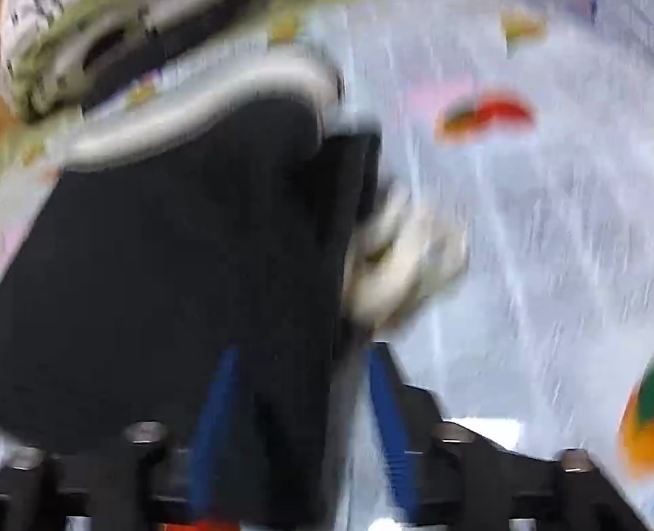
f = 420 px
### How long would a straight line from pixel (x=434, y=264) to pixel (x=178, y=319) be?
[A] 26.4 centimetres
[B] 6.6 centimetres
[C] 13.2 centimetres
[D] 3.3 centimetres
[C] 13.2 centimetres

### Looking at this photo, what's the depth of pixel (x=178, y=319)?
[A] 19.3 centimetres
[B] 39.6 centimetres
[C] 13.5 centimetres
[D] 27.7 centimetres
[A] 19.3 centimetres

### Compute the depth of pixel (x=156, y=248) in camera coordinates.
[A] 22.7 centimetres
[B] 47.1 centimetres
[A] 22.7 centimetres

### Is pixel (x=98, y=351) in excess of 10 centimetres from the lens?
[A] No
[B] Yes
[B] Yes

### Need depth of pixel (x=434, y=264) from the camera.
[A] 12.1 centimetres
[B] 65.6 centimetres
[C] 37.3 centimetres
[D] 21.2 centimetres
[D] 21.2 centimetres

